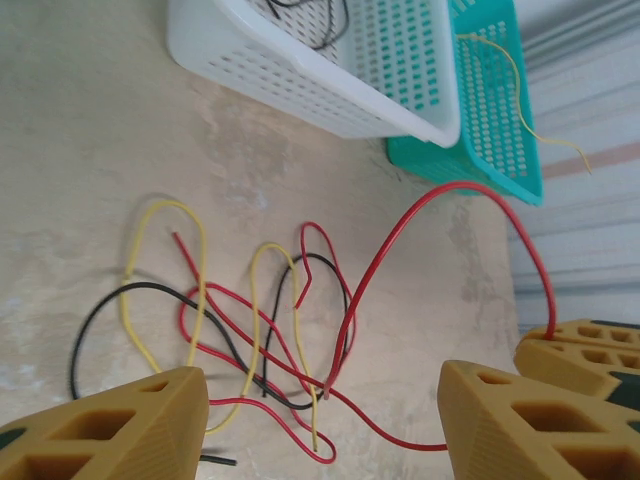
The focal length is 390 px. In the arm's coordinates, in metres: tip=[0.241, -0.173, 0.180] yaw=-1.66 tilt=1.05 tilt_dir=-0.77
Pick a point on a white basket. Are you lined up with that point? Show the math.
White basket: at (383, 82)
Where the gripper would land if it went straight down: (85, 363)
Error right in the image ~ 0.209 m
Error up in the image ~ 0.263 m
Image right, in the arm's axes = (cos(yaw), sin(yaw)) = (cos(-1.66), sin(-1.66)) = (-0.089, -0.996)
Image up, in the arm's axes = (-sin(yaw), cos(yaw)) = (0.996, -0.089)
Move = error right * image right + error up * image up = 0.209 * (-0.089, -0.996) + 0.263 * (0.996, -0.089) = (0.243, -0.232) m
Goal = tip + move = (0.241, -0.173) + (0.243, -0.232) = (0.484, -0.405) m
Length of the move = sqrt(0.243**2 + (-0.232)**2) = 0.336 m
Lined up (within 0.02 m)? 0.336 >= 0.02, so no
